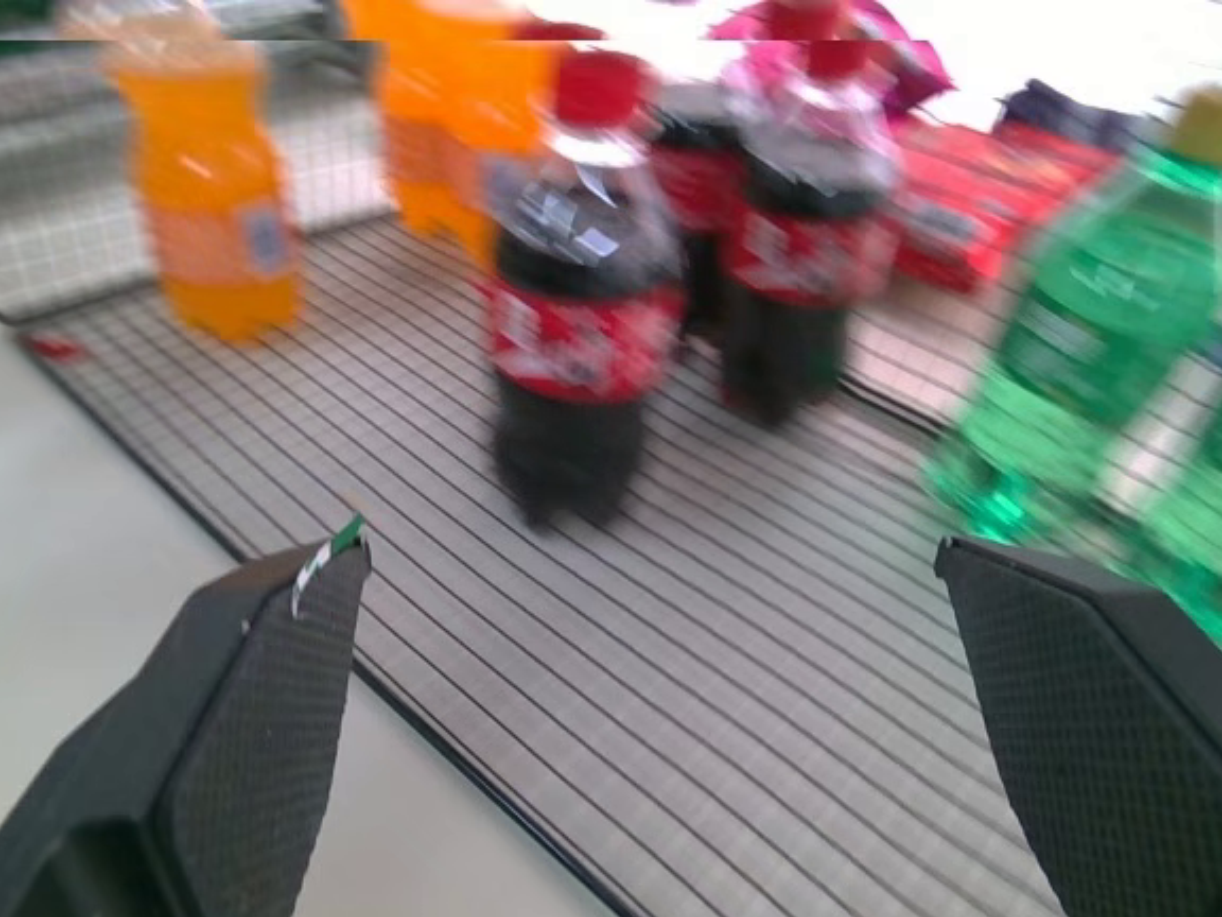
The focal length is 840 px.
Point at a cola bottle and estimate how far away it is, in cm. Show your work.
Position in the image: (582, 296)
Opposite edges: (582, 52), (582, 514)
Size in pixels = 514 − 52 = 462 px
Real size ≈ 15.2 cm
Depth = focal length × real size / size in pixels = 840 × 15.2 / 462 = 27.6 cm
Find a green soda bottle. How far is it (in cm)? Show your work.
Position in the image: (1133, 274)
Opposite edges: (1037, 257), (1179, 358)
Size in pixels = √((1179 − 1037)² + (358 − 257)²) = 174 px
Real size ≈ 5.3 cm
Depth = focal length × real size / size in pixels = 840 × 5.3 / 174 = 25.6 cm
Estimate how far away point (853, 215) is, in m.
0.308
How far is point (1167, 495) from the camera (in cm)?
27.5
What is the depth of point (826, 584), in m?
0.317
